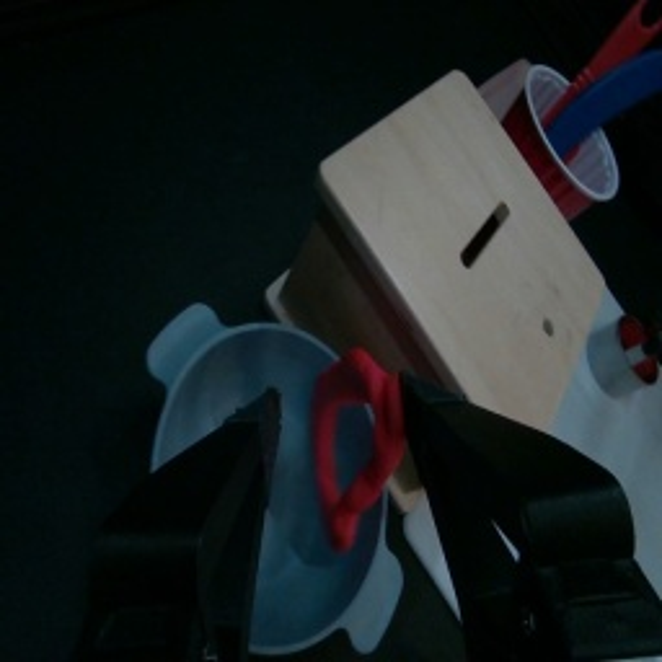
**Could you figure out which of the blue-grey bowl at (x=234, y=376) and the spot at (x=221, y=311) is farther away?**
spot at (x=221, y=311)

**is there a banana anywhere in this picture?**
no, there's no banana in view.

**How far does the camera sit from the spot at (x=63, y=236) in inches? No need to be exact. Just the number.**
11

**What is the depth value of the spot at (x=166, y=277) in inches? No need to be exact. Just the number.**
12

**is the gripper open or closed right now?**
it's partly open

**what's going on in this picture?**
in a dimly lit scene, a black gripper is over a blue bowl with a red ring-like object between its fingers, next to a wooden box with a slot in the top and a cup holding red and blue handled things.

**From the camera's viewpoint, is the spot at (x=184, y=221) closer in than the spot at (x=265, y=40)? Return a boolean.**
True

